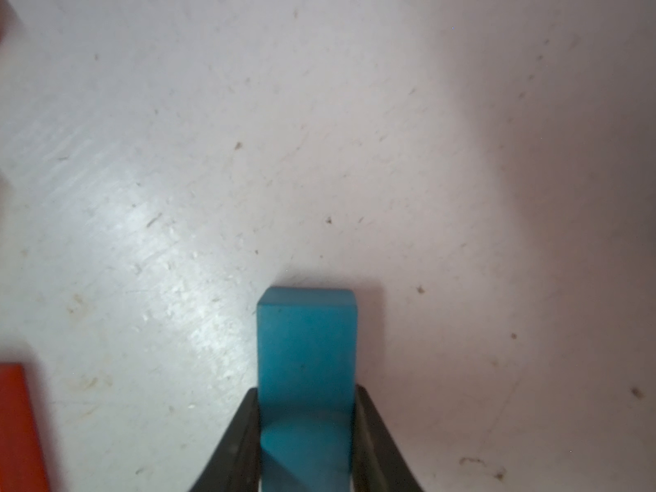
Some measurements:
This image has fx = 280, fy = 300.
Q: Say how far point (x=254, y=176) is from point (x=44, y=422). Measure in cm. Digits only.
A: 11.9
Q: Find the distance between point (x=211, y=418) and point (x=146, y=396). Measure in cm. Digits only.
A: 2.5
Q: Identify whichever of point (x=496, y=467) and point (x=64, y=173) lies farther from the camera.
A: point (x=496, y=467)
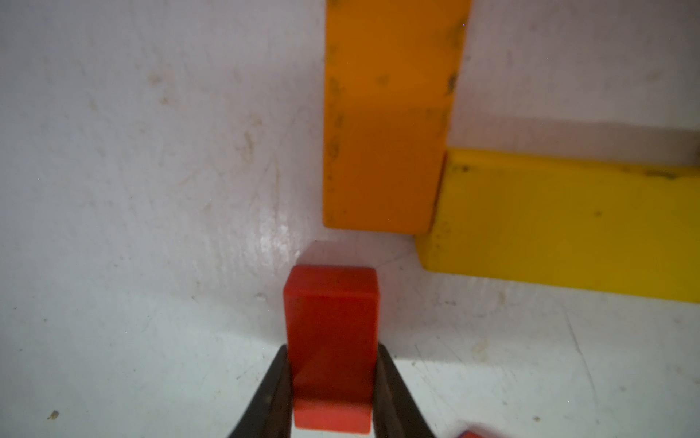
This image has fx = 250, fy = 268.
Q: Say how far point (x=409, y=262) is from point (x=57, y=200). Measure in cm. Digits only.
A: 12.6
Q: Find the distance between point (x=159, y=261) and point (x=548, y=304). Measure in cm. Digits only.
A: 14.1
